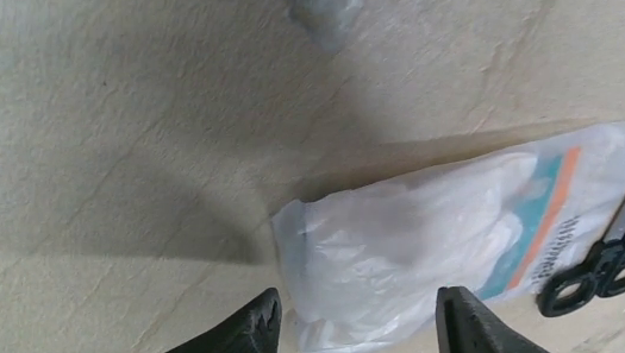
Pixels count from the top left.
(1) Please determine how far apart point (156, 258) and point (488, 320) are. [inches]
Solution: 3.6 inches
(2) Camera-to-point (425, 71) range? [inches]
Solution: 4.9 inches
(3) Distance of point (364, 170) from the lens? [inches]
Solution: 5.6 inches
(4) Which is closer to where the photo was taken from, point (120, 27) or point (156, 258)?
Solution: point (120, 27)
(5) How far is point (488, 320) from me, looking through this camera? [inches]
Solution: 4.3 inches
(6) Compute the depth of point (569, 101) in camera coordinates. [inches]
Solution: 5.6 inches
